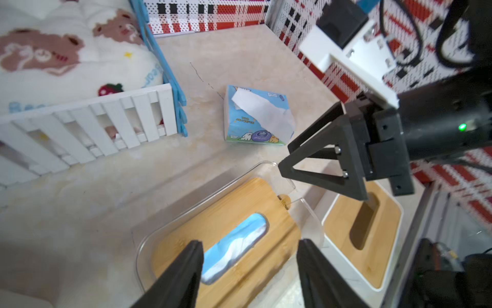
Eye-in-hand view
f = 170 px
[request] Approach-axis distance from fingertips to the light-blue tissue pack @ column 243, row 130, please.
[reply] Around 23.8 cm to go.
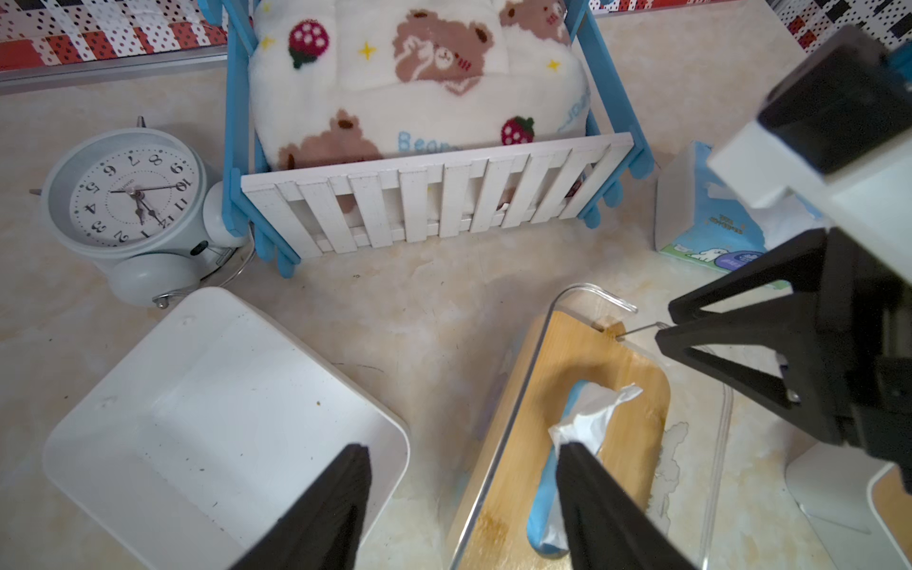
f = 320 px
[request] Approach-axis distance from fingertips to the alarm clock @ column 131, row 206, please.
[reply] Around 17.5 cm to go.
